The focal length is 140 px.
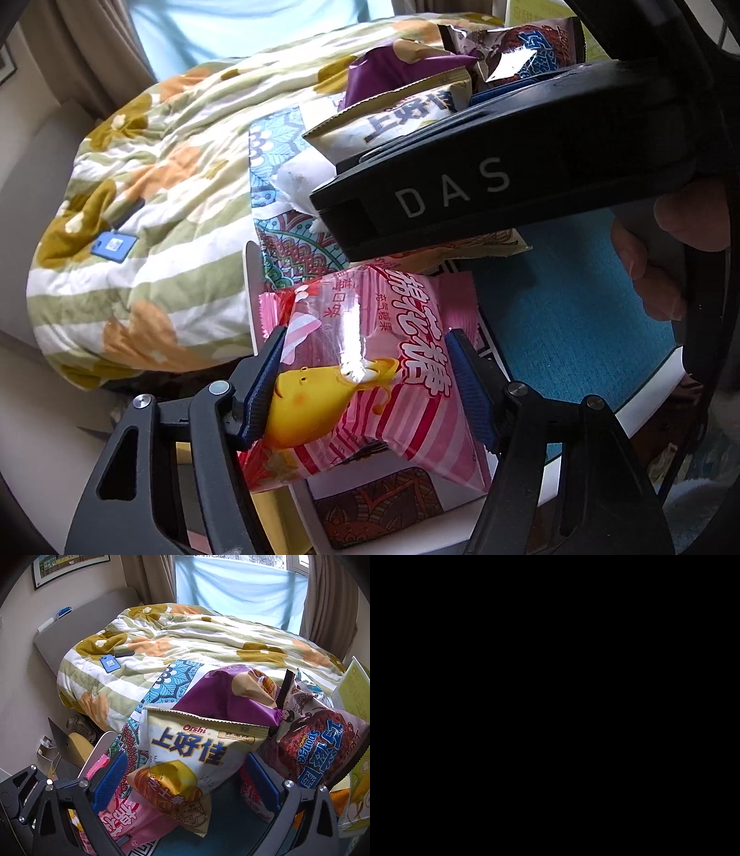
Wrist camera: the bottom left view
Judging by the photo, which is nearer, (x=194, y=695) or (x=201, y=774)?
(x=201, y=774)

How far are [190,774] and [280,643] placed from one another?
2.777ft

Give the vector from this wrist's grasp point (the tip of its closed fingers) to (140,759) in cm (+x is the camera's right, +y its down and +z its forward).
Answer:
(-6.2, 2.6, 5.1)

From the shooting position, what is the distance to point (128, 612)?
775mm

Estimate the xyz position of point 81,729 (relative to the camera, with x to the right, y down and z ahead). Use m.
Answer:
(-0.739, 0.113, 0.817)

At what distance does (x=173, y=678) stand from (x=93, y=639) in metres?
0.742

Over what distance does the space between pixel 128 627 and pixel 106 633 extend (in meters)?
0.148

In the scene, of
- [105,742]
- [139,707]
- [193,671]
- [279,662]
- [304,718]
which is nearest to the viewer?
[304,718]

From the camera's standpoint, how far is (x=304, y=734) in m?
0.089

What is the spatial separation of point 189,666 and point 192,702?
0.163 meters

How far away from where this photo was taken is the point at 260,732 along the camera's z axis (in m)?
0.101

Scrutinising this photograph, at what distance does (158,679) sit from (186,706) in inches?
5.62

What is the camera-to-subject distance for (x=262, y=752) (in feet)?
0.405

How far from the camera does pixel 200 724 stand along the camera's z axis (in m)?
0.112

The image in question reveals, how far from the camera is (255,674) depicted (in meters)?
0.127

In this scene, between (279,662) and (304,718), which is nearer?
(304,718)

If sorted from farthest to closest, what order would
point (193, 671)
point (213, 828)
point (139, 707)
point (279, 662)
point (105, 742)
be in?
point (279, 662) → point (193, 671) → point (139, 707) → point (105, 742) → point (213, 828)

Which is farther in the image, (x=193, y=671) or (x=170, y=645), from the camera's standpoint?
(x=170, y=645)

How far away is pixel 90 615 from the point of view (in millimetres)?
666

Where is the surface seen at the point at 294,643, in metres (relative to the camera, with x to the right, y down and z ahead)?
(0.645, -0.413, 0.574)

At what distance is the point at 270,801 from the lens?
6.1 cm

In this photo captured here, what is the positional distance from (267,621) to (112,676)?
4.371 feet

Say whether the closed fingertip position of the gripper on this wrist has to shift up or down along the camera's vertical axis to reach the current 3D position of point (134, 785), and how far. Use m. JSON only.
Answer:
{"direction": "down", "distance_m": 0.026}

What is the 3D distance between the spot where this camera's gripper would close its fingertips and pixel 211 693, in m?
0.062

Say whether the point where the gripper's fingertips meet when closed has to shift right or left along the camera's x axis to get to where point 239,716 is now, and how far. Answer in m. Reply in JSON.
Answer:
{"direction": "right", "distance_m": 0.048}

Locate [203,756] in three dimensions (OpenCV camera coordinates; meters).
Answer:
(0.014, 0.031, 0.099)

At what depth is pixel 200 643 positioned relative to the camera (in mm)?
668
